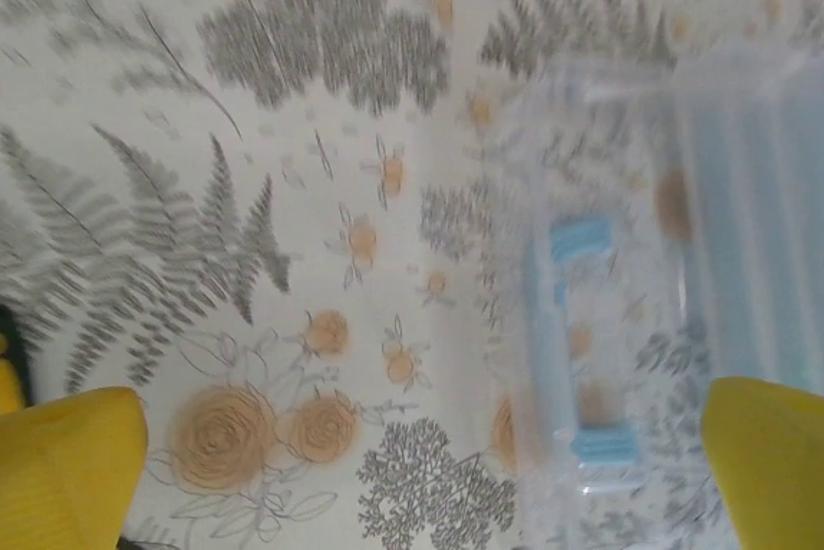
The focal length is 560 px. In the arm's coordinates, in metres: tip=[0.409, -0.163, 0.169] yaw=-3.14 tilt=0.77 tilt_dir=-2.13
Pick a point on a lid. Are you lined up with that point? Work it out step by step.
Lid: at (595, 162)
Going straight down, the gripper lands at: (250, 353)
Offset right in the picture ~ 0.191 m
Offset up in the picture ~ 0.100 m
Picture right, in the arm's axes = (cos(yaw), sin(yaw)) = (cos(-3.14), sin(-3.14)) = (-1.000, -0.002)
Picture up, in the arm's axes = (-sin(yaw), cos(yaw)) = (0.002, -1.000)
Move = offset right * picture right + offset up * picture up = 0.191 * (-1.000, -0.002) + 0.100 * (0.002, -1.000) = (-0.191, -0.100) m
Target = tip + move = (0.409, -0.163) + (-0.191, -0.100) = (0.218, -0.263) m
Distance to move = sqrt((-0.191)**2 + (-0.100)**2) = 0.216 m
Lined up (within 0.02 m)? 0.216 >= 0.02, so no
